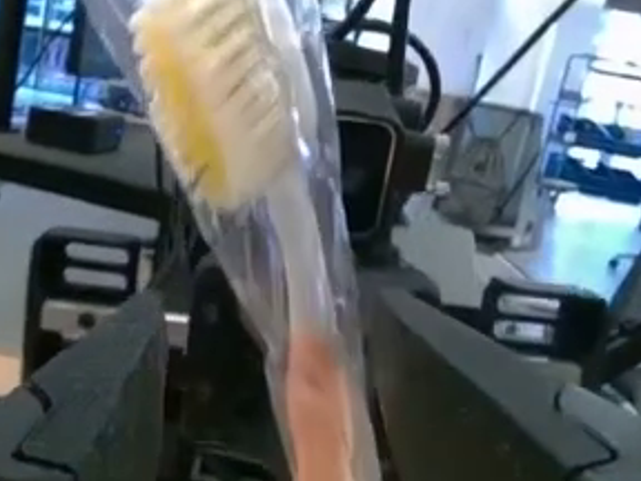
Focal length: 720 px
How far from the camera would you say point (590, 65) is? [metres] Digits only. 4.709
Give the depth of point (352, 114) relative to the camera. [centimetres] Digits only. 23.1
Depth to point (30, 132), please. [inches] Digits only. 38.7
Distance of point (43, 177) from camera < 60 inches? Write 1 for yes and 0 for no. 1
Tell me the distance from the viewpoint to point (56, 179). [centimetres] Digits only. 94.0
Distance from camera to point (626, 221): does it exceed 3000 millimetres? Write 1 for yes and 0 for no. 1
